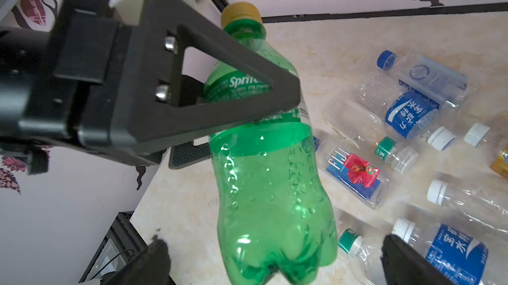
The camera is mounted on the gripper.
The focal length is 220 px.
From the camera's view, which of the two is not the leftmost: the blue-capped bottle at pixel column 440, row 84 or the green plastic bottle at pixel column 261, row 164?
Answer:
the blue-capped bottle
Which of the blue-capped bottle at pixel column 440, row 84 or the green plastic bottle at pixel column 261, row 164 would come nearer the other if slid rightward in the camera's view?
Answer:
the green plastic bottle
